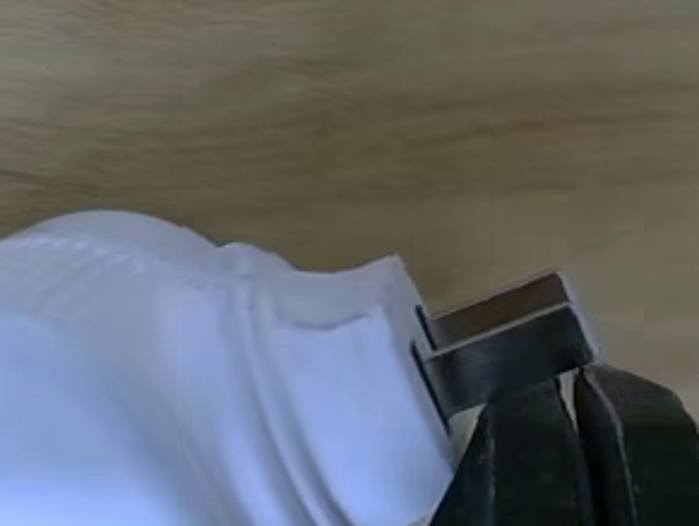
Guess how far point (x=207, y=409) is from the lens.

About 8.2 cm.

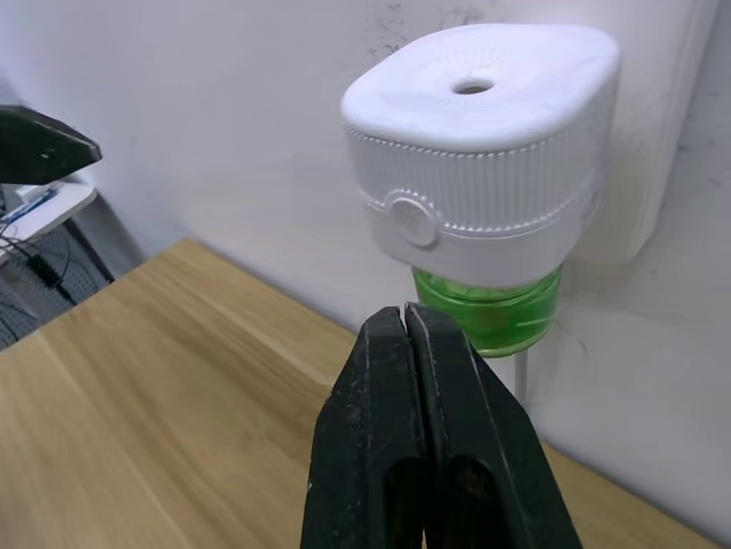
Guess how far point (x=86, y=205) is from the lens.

About 86.8 cm.

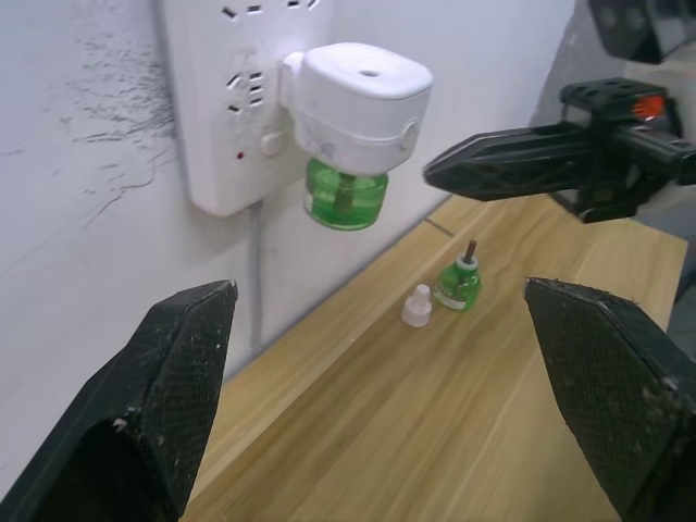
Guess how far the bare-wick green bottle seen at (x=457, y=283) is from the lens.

About 43.1 cm.

